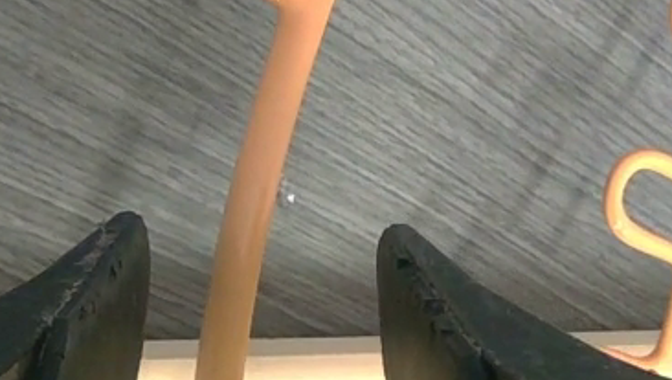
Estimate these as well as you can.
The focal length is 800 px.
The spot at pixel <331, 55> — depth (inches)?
About 7.4 inches.
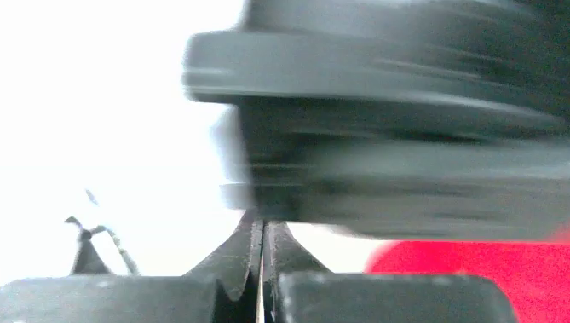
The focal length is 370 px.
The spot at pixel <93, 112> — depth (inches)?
About 24.1 inches.
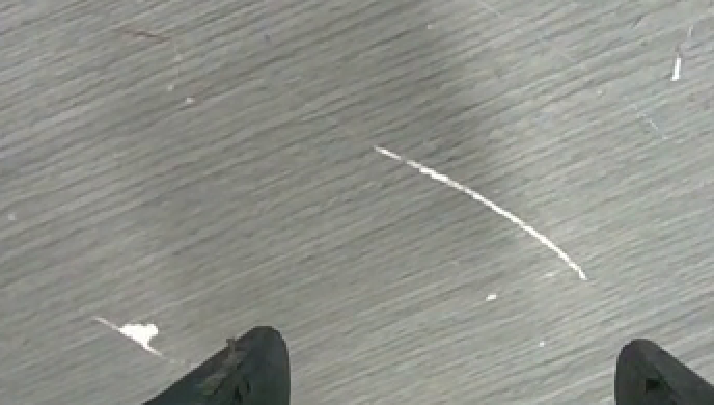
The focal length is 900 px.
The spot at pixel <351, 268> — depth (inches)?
About 11.4 inches.
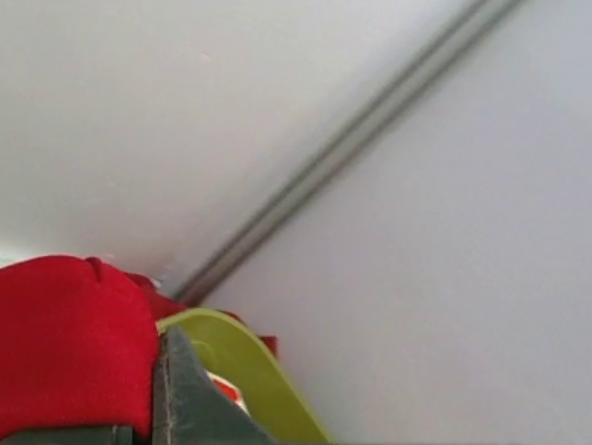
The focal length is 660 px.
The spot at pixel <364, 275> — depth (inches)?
About 27.5 inches.
